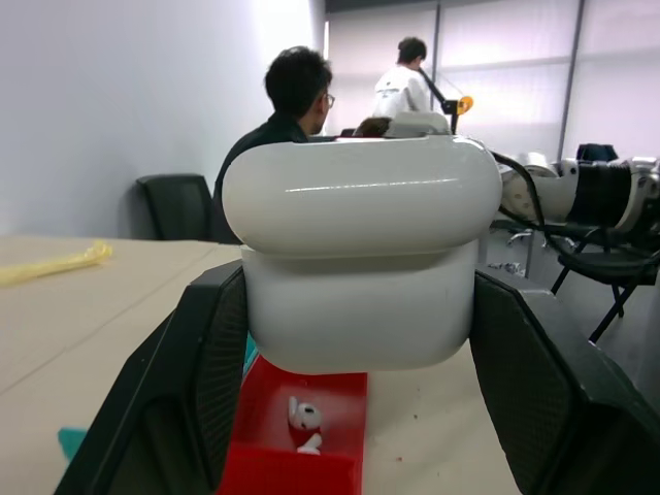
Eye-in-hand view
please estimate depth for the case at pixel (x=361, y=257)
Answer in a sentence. It's 8.3 centimeters away.
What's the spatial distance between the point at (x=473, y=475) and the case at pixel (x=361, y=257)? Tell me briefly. Approximately 21.3 centimeters.
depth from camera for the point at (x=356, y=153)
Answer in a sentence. I'd estimate 8.0 centimeters.
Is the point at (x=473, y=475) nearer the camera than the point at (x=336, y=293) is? no
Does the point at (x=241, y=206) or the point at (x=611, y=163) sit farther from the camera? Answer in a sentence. That would be the point at (x=611, y=163).
